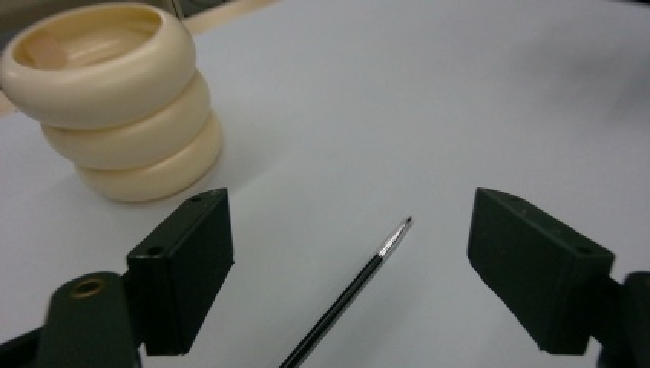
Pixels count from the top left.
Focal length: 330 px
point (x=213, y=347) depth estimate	19 centimeters
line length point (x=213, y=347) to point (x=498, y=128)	30 centimeters
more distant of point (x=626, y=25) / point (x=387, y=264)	point (x=626, y=25)
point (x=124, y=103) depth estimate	18 centimeters
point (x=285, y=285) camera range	21 centimeters
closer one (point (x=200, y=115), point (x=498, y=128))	point (x=200, y=115)
